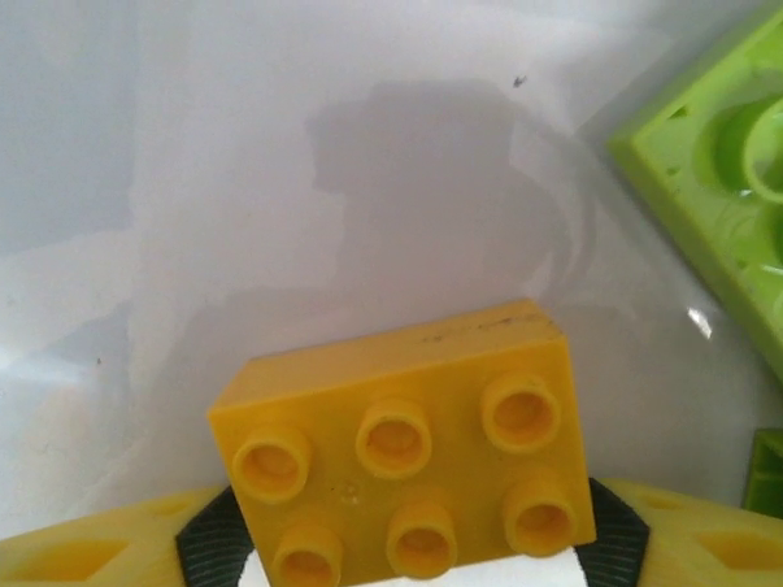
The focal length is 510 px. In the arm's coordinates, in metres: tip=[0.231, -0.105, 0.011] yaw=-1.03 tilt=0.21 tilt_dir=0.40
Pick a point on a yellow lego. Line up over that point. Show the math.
Yellow lego: at (408, 455)
Spot straight below the gripper: (410, 501)
Error right in the picture ≈ -0.001 m
Error up in the picture ≈ 0.022 m
Picture right, in the arm's axes = (cos(yaw), sin(yaw)) = (cos(-1.03), sin(-1.03)) = (0.515, -0.857)
Picture up, in the arm's axes = (-sin(yaw), cos(yaw)) = (0.857, 0.515)
Move = error right × picture right + error up × picture up = -0.001 × (0.515, -0.857) + 0.022 × (0.857, 0.515) = (0.018, 0.012) m
Goal = tip + move = (0.231, -0.105) + (0.018, 0.012) = (0.249, -0.093) m
Distance to move = √(0.018² + 0.012²) = 0.022 m
Already lined up (within 0.02 m)? 0.022 ≥ 0.02, so no
